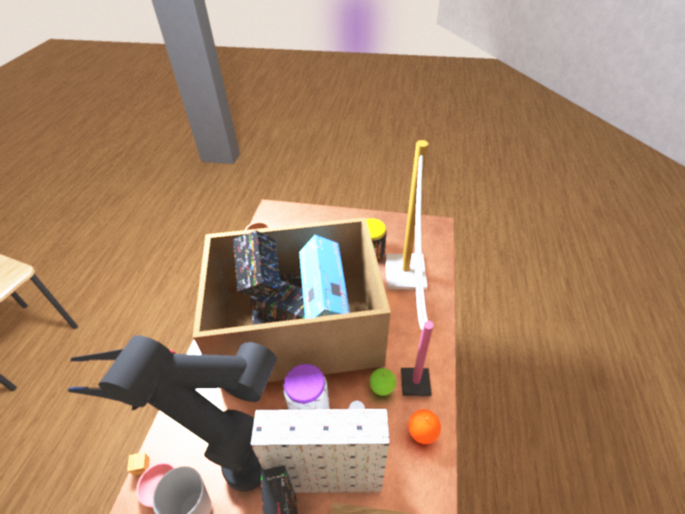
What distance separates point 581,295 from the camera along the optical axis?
2.332 m

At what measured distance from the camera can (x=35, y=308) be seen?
235.3 centimetres

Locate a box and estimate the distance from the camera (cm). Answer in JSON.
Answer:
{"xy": [256, 265], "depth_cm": 92.3}

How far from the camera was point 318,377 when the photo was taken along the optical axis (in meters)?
0.855

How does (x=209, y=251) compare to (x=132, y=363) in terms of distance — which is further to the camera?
(x=209, y=251)

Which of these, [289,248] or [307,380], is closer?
[307,380]

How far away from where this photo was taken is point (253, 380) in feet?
2.392

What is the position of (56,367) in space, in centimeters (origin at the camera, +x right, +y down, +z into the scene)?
(-143.0, 55.1, 209.6)

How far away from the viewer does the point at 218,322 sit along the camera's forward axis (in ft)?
3.337

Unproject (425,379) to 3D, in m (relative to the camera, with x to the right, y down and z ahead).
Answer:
(0.193, 0.285, 0.978)

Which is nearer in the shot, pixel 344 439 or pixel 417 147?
pixel 344 439

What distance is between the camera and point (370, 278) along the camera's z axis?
102.4 centimetres

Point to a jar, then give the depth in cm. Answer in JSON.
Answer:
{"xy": [306, 389], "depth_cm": 83.7}

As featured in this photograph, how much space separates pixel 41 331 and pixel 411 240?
2172 mm

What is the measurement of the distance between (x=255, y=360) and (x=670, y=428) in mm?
1994

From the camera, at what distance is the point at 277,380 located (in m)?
1.000

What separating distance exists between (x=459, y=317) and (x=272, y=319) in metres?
1.476

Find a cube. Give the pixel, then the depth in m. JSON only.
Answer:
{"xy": [138, 463], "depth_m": 0.847}

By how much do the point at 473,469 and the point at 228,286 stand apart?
4.257ft

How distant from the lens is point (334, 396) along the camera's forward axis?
38.18 inches
